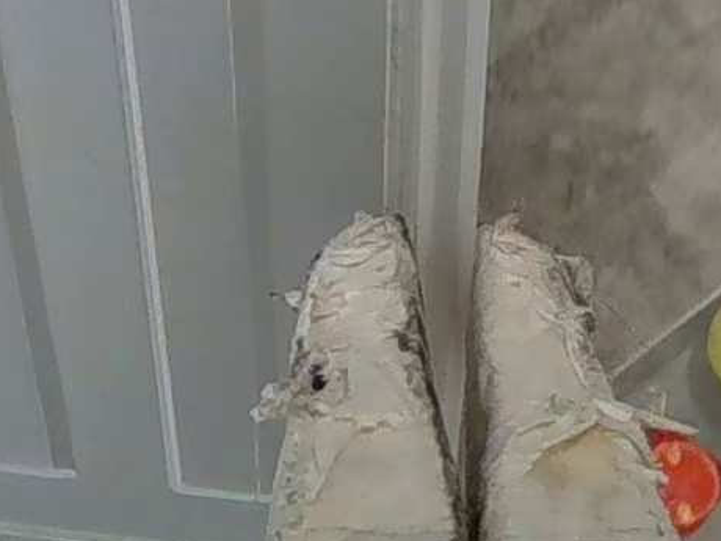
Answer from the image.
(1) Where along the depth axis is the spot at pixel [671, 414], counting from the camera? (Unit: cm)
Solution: 60 cm
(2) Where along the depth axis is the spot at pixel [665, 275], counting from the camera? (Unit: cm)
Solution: 62 cm
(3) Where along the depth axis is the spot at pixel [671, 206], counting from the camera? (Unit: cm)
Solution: 62 cm
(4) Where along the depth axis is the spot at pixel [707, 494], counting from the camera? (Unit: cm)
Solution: 54 cm
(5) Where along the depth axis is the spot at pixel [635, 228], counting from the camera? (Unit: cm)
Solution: 62 cm
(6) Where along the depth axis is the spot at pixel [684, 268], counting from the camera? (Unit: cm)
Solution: 62 cm
